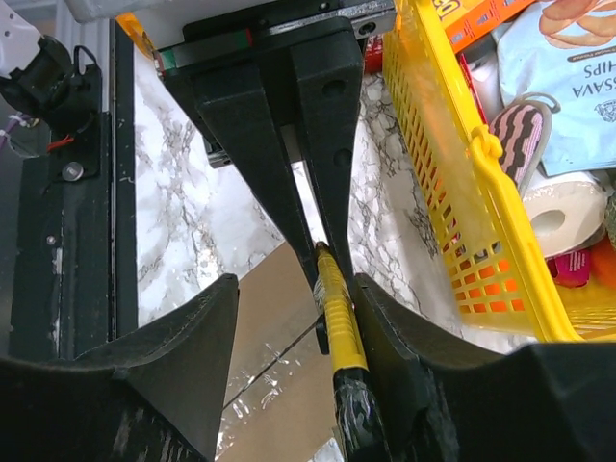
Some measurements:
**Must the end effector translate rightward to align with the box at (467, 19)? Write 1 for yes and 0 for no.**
1

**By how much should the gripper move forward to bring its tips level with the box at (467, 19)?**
31.7 centimeters along the approach axis.

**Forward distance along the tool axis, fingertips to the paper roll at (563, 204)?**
Around 16.5 centimeters forward.

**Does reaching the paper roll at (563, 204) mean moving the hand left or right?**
Confirmed: right.

